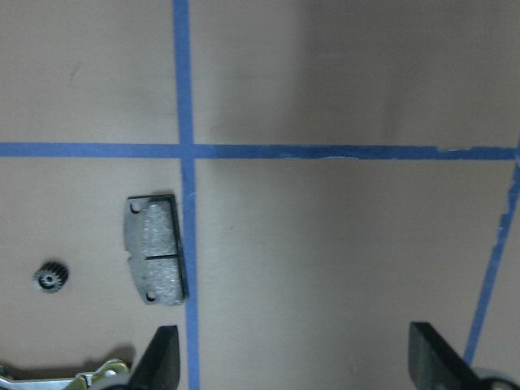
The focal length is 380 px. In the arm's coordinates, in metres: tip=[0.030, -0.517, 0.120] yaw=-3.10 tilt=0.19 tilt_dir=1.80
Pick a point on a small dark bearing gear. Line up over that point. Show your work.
Small dark bearing gear: pixel (51, 276)
Going straight down, the gripper lands at: (273, 223)
Offset right in the picture ≈ -0.168 m
Offset up in the picture ≈ -0.036 m
Picture right, in the arm's axes = (cos(yaw), sin(yaw)) = (cos(-3.10), sin(-3.10)) = (-0.999, -0.042)
Picture up, in the arm's axes = (-sin(yaw), cos(yaw)) = (0.042, -0.999)
Move = offset right × picture right + offset up × picture up = -0.168 × (-0.999, -0.042) + (-0.036) × (0.042, -0.999) = (0.166, 0.043) m
Target = tip + move = (0.030, -0.517) + (0.166, 0.043) = (0.196, -0.474) m
Length of the move = √(0.166² + 0.043²) = 0.171 m
Lined up before moving (within 0.02 m)? 0.171 ≥ 0.02, so no
